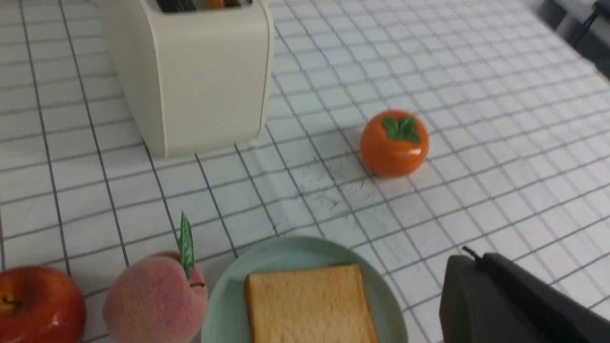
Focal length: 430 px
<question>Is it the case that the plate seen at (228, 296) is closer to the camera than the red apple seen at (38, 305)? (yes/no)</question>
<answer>no</answer>
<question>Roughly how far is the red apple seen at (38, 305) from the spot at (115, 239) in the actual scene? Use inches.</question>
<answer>Approximately 4.9 inches.</answer>
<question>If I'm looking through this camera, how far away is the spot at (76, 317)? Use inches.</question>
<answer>Close to 12.6 inches.</answer>
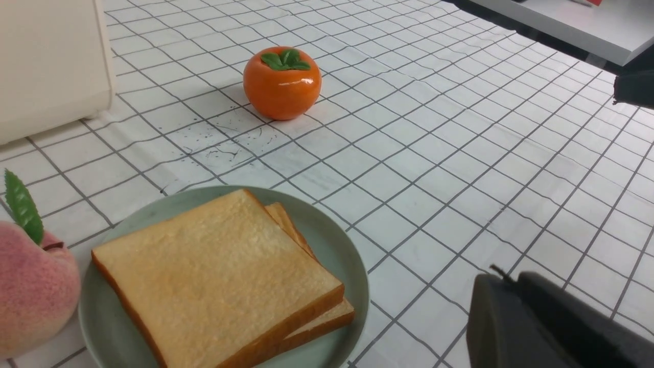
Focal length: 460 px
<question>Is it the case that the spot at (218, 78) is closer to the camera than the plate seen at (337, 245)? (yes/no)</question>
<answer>no</answer>
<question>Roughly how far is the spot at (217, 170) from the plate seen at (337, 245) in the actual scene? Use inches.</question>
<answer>Approximately 5.9 inches.</answer>
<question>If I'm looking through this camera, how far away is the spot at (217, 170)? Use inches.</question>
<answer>Close to 17.4 inches.</answer>
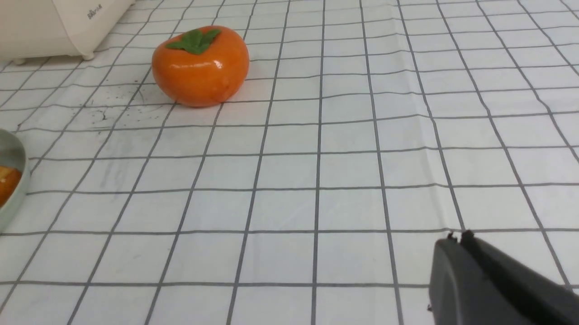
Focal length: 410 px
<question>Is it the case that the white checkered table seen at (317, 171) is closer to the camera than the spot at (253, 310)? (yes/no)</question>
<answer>no</answer>
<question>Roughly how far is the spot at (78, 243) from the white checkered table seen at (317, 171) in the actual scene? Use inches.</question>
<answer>Approximately 7.0 inches.</answer>
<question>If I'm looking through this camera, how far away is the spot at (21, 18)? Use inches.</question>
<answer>Close to 17.0 inches.</answer>
